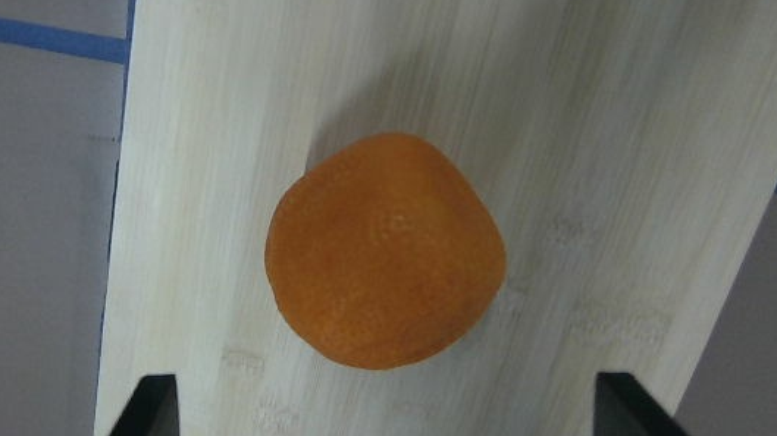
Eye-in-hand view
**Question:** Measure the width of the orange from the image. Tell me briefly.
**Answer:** The real-world width of the orange is close to 73 mm.

